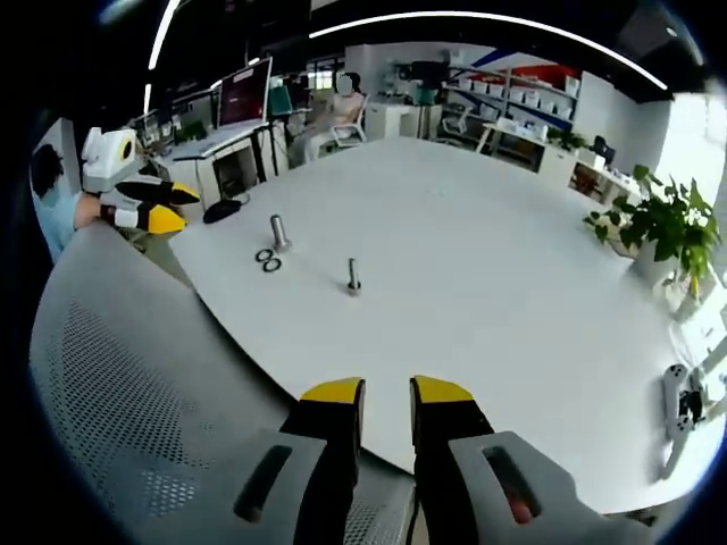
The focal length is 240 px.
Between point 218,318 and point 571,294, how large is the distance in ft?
1.961

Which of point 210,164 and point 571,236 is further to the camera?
point 210,164

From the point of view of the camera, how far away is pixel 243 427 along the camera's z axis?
0.193 m

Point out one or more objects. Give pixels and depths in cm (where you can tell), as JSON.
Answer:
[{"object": "washers", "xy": [268, 260], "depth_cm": 39.3}, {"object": "potted plant", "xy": [660, 227]}, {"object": "red-lit monitor", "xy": [245, 97], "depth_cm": 59.1}, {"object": "stud", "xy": [353, 276], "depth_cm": 31.7}, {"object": "cylinder", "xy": [276, 232], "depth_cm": 38.6}]

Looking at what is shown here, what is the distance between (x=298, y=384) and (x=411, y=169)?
2.314 ft

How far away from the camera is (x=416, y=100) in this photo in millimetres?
3207

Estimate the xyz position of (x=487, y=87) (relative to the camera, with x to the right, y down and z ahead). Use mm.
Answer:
(2226, -3776, 3458)

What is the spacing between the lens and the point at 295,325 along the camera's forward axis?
29.8 cm

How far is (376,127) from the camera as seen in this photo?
10.566 feet

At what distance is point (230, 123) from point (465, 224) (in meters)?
0.938

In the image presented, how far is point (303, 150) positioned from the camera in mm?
2206

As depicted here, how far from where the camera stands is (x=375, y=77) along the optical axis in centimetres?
398.8

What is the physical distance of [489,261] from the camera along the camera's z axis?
39.9 cm

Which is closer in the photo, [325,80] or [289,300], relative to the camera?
[289,300]

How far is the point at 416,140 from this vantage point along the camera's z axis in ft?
3.630

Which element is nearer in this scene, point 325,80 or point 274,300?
point 274,300

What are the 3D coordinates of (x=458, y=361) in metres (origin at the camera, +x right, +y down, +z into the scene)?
(0.095, 0.107, 0.264)

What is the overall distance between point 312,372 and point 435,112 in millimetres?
4782
